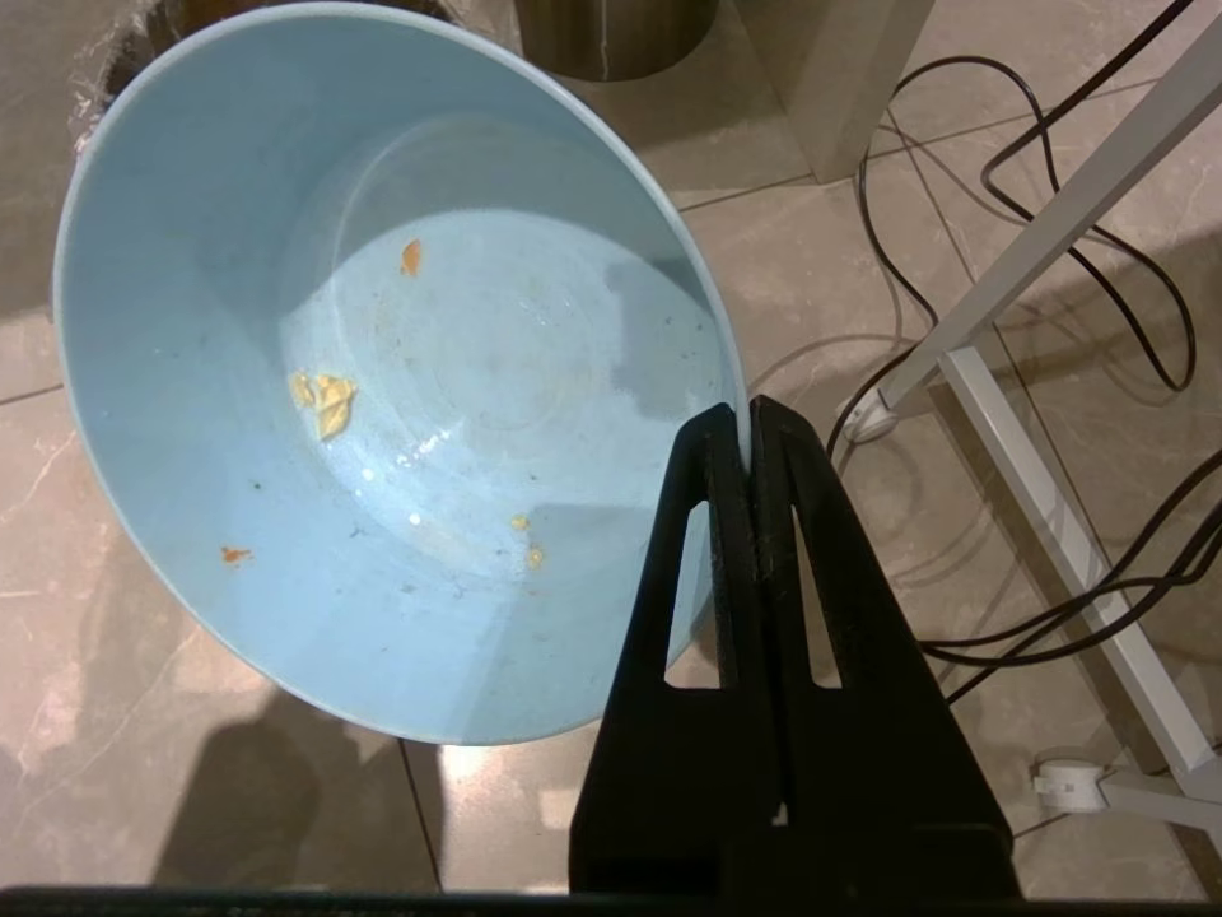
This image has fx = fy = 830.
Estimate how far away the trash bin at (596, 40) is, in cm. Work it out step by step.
Actual size ≈ 17.4 cm
Endpoints: (522, 40), (700, 40)
Apparent size = 700 - 522 = 178 px
Distance = focal length · actual size / apparent size = 830 · 17.4 / 178 = 81.1 cm
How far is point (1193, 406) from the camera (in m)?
0.776
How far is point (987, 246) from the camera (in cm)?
79.4
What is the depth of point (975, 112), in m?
0.838
